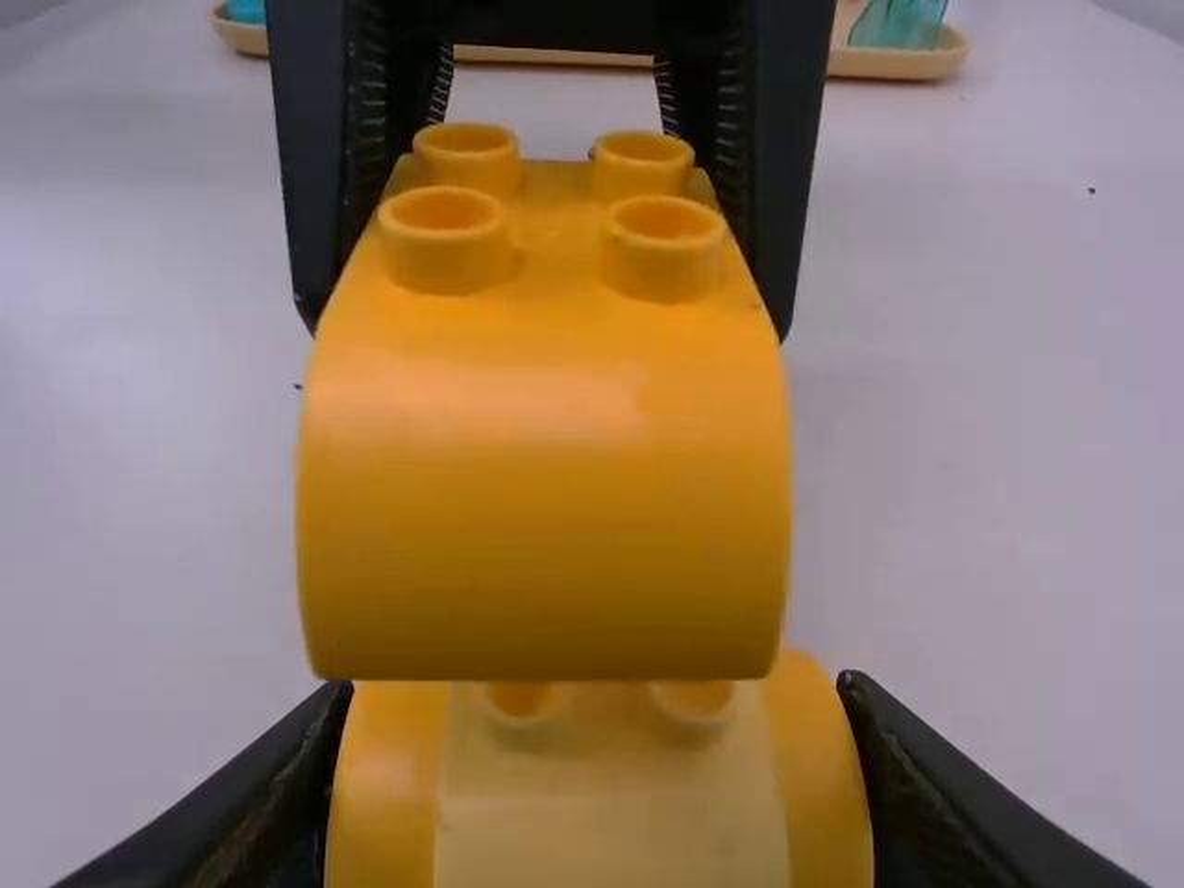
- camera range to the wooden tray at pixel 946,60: 13.6 in.
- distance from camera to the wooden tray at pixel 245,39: 13.0 in.
